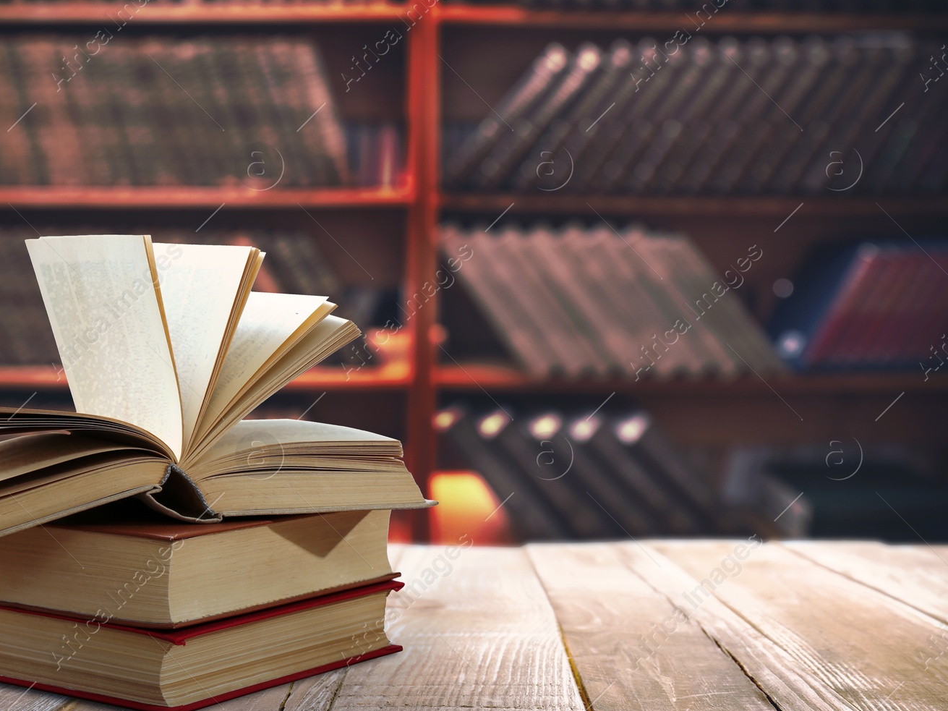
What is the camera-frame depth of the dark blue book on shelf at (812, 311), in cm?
224.8
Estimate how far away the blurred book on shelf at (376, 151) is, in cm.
234.4
